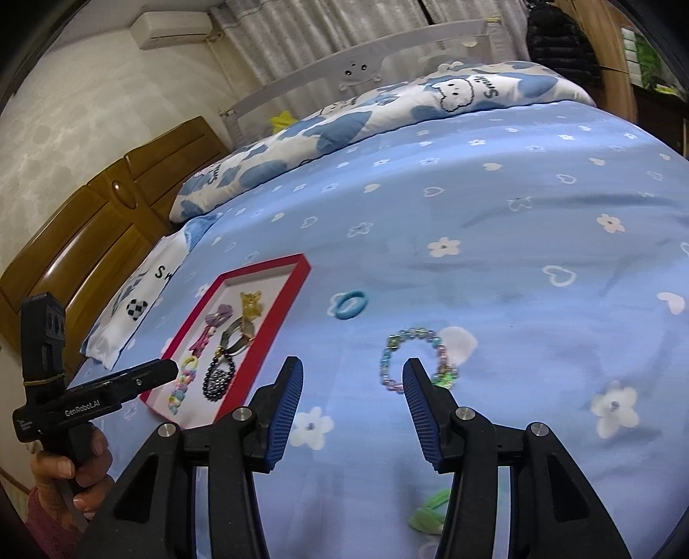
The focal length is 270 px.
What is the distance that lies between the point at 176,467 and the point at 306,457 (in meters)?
0.158

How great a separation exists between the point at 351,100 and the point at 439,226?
1.070 m

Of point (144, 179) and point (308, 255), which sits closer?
point (308, 255)

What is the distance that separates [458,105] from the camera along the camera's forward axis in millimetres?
702

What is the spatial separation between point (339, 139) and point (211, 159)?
101.3cm

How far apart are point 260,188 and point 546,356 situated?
3.279 ft

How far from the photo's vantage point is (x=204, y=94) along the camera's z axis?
1.334m

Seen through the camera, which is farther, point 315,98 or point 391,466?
point 315,98

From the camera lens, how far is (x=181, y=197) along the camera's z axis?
3.425ft

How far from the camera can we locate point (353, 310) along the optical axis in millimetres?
281

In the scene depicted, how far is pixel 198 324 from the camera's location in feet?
1.334

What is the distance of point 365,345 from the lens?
0.812 ft

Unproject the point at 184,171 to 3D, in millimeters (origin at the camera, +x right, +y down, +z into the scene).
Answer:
(-923, -691, 1156)

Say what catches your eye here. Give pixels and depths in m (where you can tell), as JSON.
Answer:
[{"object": "blue ring", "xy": [349, 304]}, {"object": "red-rimmed tray", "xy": [271, 324], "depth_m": 0.302}, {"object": "wooden headboard", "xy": [98, 223]}, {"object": "pastel bead bracelet", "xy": [442, 353]}, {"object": "white bed rail", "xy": [366, 78], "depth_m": 1.117}]

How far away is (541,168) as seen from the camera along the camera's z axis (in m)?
0.330

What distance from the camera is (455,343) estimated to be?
208 mm

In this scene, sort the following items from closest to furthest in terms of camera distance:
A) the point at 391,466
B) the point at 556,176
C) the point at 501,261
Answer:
the point at 391,466
the point at 501,261
the point at 556,176

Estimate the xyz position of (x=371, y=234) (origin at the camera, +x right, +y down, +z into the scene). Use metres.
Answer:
(0.032, -0.089, 0.381)
